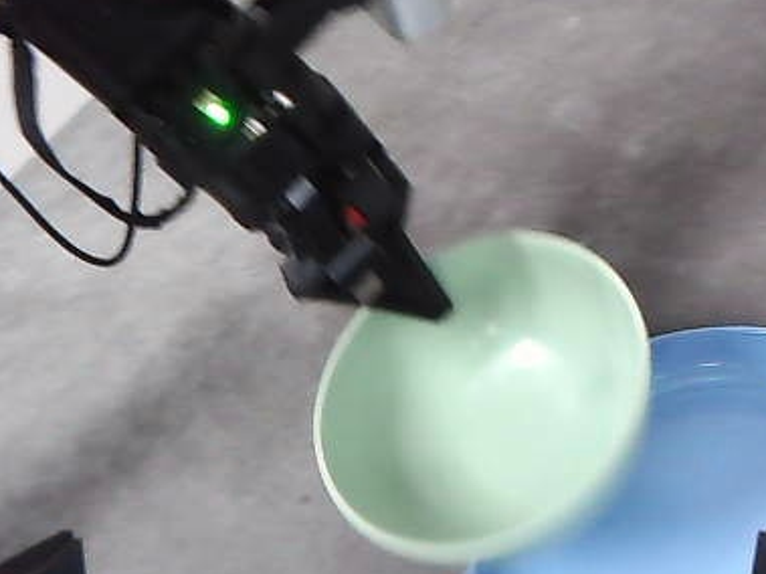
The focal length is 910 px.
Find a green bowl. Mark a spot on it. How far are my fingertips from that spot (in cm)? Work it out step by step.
Where the fingertips would meet: pixel (425, 559), depth ≈ 12.3 cm
Green bowl: pixel (471, 433), depth ≈ 40.4 cm
Forward = object depth − fingertip depth = 40.4 − 12.3 = 28.1 cm
Right of the fingertips ≈ 2.3 cm
Down from the fingertips ≈ 1.2 cm
Distance = √(forward² + right² + down²) = √(28.1² + 2.3² + 1.2²) = 28.2 cm
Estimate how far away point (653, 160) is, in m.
0.51
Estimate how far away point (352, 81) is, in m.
0.67
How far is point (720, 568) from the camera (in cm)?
36.7
